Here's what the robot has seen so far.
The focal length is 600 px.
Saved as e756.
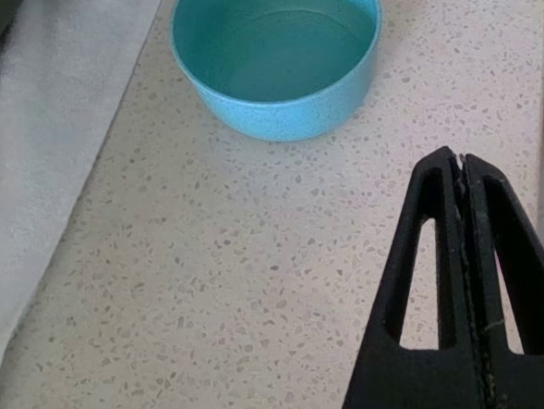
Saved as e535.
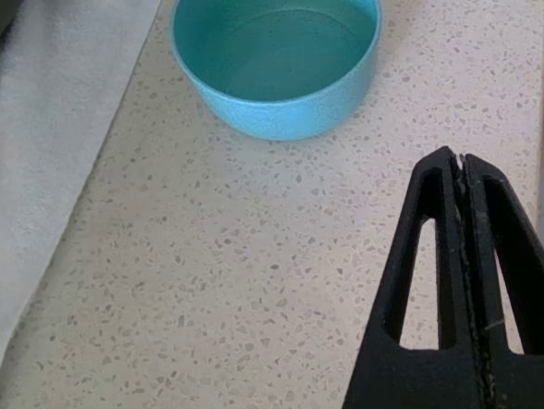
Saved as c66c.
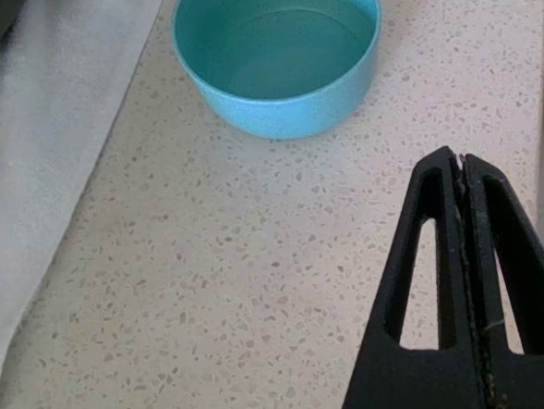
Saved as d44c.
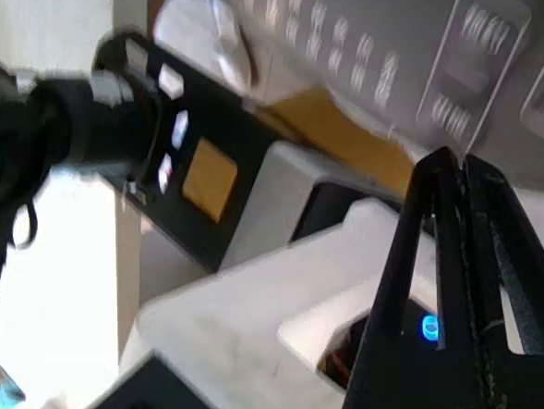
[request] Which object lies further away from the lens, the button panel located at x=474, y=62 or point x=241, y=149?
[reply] point x=241, y=149
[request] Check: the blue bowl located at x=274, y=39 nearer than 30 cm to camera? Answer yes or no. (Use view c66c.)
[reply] no
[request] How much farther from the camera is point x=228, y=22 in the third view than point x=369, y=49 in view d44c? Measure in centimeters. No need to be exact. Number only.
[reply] 19
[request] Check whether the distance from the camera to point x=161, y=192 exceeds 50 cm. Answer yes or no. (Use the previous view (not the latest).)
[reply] no
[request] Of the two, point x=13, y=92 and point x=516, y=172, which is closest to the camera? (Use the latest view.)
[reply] point x=516, y=172
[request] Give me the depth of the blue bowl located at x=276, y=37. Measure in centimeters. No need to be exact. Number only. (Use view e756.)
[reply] 36
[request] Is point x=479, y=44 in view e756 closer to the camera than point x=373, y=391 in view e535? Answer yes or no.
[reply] no
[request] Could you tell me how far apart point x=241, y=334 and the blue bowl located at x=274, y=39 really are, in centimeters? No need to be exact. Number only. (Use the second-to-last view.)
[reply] 17
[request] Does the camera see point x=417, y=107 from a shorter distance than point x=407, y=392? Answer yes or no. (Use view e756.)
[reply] no
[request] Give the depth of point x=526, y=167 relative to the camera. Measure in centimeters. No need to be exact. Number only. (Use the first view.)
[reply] 31
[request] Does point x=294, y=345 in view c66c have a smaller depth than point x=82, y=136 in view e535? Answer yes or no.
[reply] yes
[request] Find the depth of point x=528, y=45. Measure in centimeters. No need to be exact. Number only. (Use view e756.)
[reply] 34
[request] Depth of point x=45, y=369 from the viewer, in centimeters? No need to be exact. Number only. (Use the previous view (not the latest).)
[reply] 32
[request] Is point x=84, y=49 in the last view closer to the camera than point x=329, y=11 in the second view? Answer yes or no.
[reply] no
